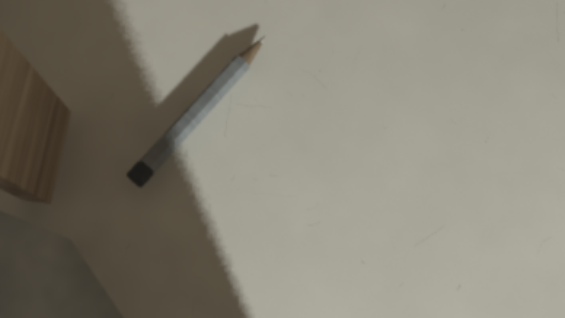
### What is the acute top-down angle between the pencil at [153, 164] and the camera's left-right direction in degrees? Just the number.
51

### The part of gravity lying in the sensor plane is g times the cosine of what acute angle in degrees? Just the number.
75

